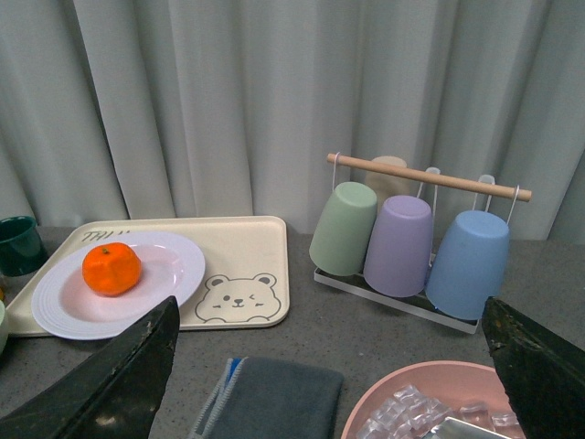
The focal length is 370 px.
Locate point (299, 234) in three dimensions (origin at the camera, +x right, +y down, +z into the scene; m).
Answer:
(0.012, 0.019, 0.670)

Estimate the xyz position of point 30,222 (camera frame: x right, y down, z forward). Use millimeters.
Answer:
(-426, -2, 585)

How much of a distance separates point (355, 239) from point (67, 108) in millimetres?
478

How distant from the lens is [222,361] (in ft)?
1.379

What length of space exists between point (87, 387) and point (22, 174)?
73.6cm

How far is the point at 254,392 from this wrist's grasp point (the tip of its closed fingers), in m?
0.311

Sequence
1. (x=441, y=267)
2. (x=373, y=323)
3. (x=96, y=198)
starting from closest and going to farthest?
(x=441, y=267), (x=373, y=323), (x=96, y=198)

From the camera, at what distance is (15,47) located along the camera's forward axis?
50.5cm

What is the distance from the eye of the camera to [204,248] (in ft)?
2.028

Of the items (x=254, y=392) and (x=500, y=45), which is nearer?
(x=254, y=392)

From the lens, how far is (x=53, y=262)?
585 mm

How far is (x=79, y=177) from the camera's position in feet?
2.047

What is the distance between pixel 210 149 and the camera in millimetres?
593

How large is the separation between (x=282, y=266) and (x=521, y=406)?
49.1 cm

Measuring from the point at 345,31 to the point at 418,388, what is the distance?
0.455m

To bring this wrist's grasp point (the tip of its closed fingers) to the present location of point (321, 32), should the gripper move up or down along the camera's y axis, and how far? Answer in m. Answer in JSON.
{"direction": "up", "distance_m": 0.286}

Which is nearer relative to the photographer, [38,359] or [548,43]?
[38,359]

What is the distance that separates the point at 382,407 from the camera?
289mm

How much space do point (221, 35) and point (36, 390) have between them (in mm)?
491

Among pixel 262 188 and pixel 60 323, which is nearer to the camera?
pixel 60 323

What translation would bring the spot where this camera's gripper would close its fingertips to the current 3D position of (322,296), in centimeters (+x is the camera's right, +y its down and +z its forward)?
(3.4, 8.1, 41.8)

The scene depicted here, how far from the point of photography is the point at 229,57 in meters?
0.521

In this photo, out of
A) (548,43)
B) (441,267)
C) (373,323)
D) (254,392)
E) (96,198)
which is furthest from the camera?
(96,198)

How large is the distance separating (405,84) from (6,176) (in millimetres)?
683

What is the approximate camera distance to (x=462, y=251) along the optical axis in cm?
38.0

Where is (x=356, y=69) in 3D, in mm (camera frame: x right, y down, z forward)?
(97, -234, 552)

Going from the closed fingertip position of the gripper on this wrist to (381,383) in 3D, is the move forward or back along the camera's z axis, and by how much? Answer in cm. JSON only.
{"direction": "forward", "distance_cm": 18.5}
